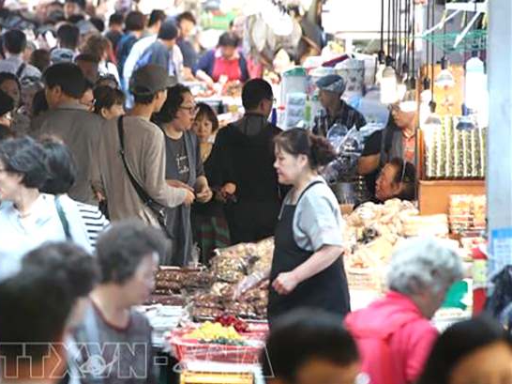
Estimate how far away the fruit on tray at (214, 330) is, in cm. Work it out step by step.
Edge pixels: (183, 335), (245, 337)
True size ≈ 30.1 cm
Size in pixels = √((245 - 183)² + (337 - 335)²) = 62 px
Focal length ≈ 3330 px
Depth = focal length · true size / size in pixels = 3330 · 30.1 / 62 = 1616.7 cm
